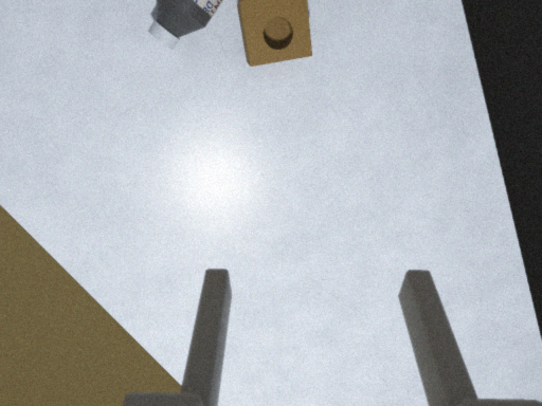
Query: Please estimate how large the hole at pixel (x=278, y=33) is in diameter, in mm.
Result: around 29 millimetres
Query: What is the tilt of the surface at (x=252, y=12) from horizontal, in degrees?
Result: around 0 degrees
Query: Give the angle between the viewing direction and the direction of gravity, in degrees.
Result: around 26 degrees
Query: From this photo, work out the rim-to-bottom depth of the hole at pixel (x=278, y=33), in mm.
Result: around 16 millimetres
